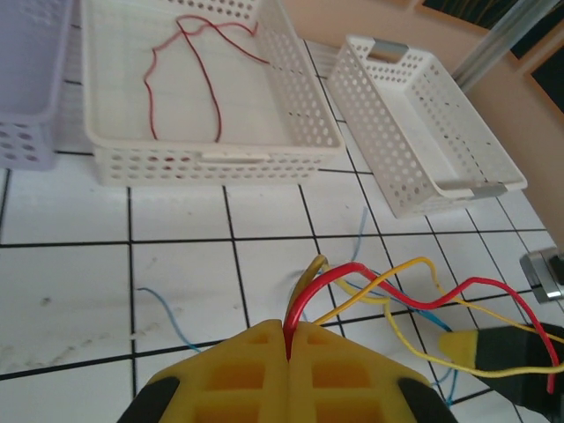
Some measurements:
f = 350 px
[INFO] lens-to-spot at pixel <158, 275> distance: 315 mm
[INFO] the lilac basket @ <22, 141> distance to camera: 279 mm
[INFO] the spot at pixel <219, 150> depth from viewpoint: 312 mm
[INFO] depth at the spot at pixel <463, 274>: 476 mm
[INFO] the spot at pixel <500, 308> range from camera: 471 mm
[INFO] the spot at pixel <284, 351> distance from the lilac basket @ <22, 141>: 306 mm
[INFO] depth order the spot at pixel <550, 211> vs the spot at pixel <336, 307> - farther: the spot at pixel <550, 211>
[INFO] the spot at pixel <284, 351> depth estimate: 75 mm
